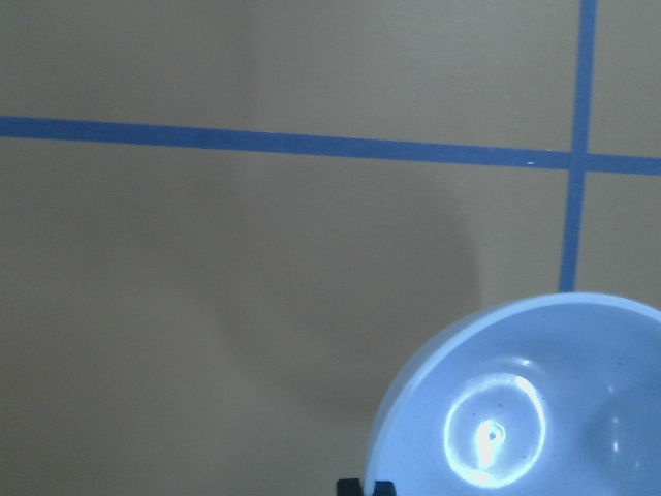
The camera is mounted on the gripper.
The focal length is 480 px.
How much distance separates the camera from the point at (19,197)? 23.1 cm
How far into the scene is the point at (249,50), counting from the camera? 23.9 cm
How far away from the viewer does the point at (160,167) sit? 23.8 cm
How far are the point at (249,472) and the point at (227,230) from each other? 12.9 cm
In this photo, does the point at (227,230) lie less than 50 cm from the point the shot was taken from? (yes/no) Yes
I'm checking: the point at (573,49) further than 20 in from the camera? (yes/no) No
